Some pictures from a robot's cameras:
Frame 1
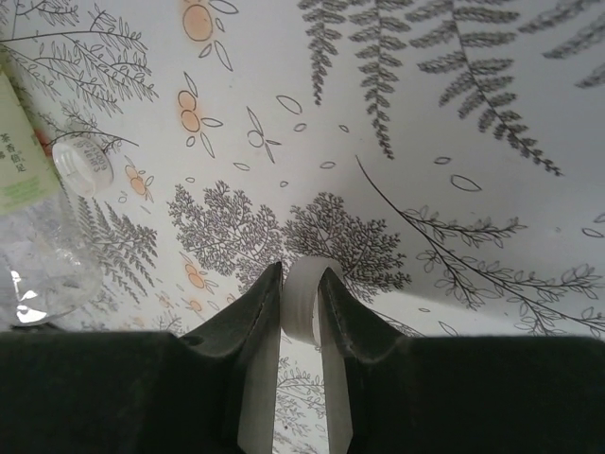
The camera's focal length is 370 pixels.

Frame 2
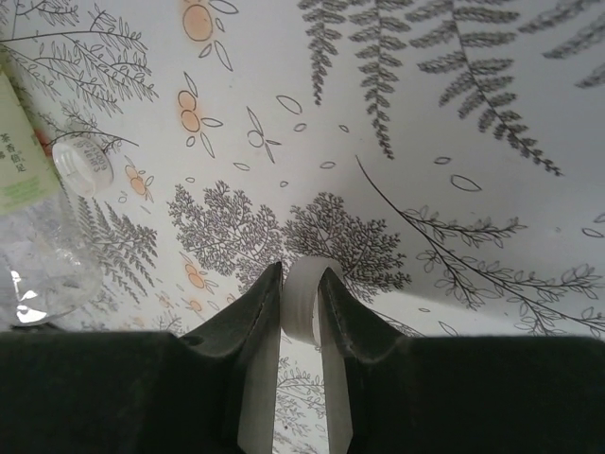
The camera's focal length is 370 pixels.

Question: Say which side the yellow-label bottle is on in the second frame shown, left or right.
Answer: left

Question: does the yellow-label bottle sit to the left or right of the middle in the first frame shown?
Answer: left

